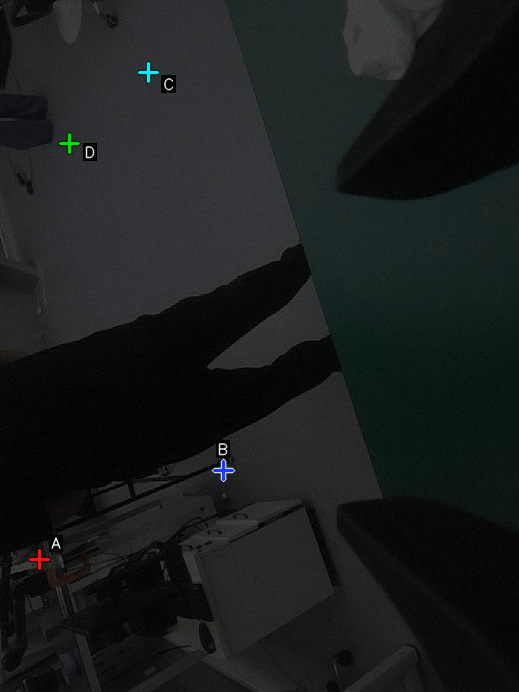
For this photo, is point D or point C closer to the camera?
Point C
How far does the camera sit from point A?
247 centimeters
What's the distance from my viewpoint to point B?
303 centimeters
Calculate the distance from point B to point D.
251 centimeters
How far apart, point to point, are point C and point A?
238 centimeters
